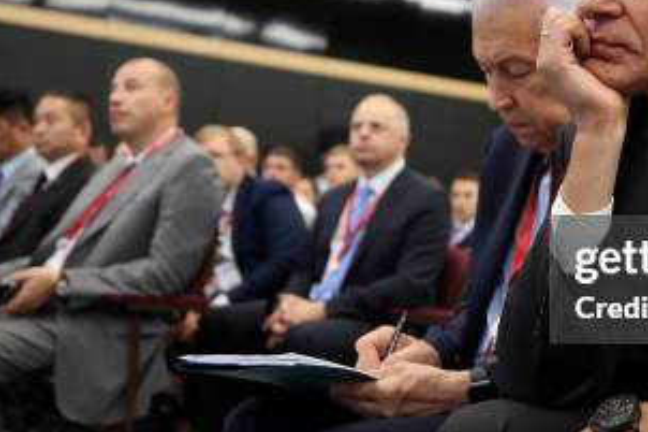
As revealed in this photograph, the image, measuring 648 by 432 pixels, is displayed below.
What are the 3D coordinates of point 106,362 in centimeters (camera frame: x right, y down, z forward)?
(-60, 40, 329)

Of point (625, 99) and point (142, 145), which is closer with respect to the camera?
point (625, 99)

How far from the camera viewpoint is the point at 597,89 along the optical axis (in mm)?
1217

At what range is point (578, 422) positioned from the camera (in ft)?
3.92

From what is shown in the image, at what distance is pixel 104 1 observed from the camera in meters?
8.42

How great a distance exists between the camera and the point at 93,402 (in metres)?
3.26

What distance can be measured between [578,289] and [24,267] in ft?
9.23

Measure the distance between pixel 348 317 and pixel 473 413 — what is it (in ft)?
8.78

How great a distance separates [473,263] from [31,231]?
2.43 metres

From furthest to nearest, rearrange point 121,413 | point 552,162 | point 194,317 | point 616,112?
point 194,317, point 121,413, point 552,162, point 616,112

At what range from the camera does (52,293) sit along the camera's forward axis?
335 cm

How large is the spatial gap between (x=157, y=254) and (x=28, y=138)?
57.5 inches

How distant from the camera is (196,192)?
347cm

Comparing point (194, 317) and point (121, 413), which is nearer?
point (121, 413)

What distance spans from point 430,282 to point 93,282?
4.02 ft

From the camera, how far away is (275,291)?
448cm

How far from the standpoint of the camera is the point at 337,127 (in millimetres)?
9003

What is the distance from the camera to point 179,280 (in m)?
3.43

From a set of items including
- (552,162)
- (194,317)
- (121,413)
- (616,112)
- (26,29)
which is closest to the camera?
(616,112)

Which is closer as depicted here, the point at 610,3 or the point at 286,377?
the point at 610,3

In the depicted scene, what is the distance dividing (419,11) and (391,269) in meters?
5.97

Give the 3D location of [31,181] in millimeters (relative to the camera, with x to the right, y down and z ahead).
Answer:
(-1108, -135, 4458)

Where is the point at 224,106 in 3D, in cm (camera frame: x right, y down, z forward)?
(-75, -84, 874)
